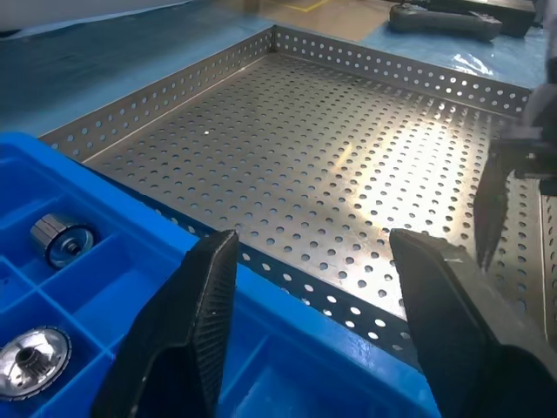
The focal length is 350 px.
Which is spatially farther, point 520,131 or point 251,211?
point 251,211

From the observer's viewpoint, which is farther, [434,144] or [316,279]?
[434,144]

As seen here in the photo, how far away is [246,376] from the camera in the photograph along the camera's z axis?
6.23 inches

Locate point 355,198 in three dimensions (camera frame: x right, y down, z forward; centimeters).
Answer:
(6.5, -1.0, 29.6)

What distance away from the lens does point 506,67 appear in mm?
560

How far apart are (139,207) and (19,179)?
110mm

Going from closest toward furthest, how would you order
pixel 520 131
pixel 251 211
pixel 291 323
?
pixel 291 323 < pixel 520 131 < pixel 251 211

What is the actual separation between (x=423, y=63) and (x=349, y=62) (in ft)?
0.343

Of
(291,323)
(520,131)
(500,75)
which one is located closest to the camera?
(291,323)

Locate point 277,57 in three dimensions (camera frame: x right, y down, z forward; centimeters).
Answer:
(-0.4, -24.2, 53.4)

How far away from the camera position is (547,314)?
0.223 m

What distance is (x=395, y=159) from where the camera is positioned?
34.6cm

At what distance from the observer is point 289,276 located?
209 mm

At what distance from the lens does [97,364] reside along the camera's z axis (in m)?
0.149

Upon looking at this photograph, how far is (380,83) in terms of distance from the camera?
48.4 centimetres

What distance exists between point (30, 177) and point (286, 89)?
312 mm

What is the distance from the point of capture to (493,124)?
1.343 ft

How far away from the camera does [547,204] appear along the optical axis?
29.8cm

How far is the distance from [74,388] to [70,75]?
1.381ft

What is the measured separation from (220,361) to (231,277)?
0.023m

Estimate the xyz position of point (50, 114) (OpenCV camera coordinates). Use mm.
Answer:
(-247, -103, 360)

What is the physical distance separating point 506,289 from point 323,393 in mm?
159

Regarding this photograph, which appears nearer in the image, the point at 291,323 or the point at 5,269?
the point at 291,323
